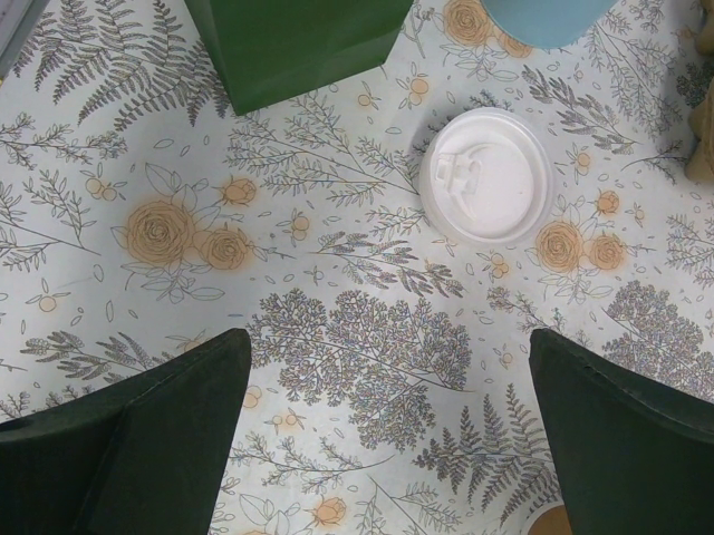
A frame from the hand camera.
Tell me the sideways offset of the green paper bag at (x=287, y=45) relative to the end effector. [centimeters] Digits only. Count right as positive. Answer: -5.6
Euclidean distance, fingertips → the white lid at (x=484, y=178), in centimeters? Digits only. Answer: 20.4
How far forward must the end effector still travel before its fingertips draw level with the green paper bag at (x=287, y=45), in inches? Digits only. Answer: 6.6
